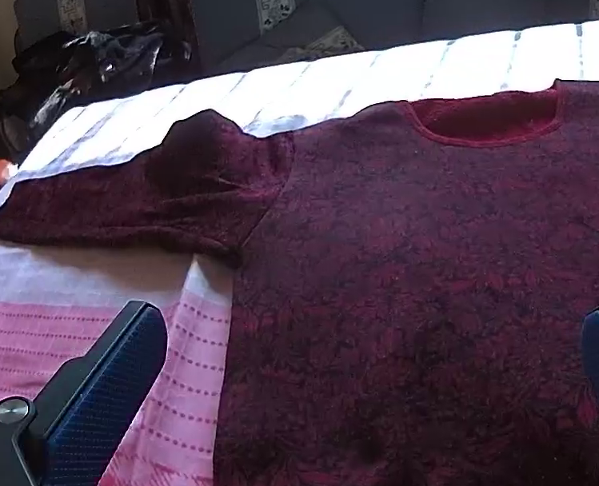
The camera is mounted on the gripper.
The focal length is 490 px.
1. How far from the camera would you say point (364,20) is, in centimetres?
127 centimeters
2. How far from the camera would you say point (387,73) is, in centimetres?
58 centimeters
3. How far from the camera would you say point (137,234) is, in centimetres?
41 centimeters
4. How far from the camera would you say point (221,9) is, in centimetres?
134 centimeters
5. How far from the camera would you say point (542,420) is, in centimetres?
21 centimeters
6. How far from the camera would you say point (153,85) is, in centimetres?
105 centimeters
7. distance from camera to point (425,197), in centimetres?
37 centimeters
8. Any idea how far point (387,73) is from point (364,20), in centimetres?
80 centimeters
